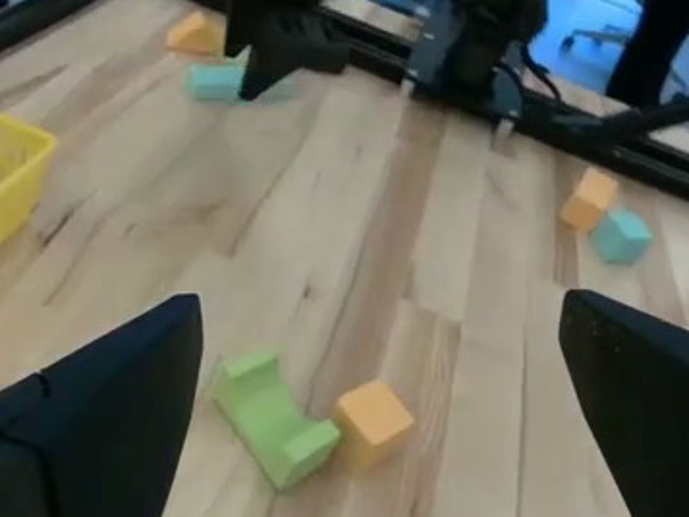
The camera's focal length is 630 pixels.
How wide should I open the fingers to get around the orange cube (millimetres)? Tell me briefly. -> Best guess: 37 millimeters.
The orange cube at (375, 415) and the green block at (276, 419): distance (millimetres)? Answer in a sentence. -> It comes to 48 millimeters.
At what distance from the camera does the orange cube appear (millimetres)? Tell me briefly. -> About 307 millimeters.
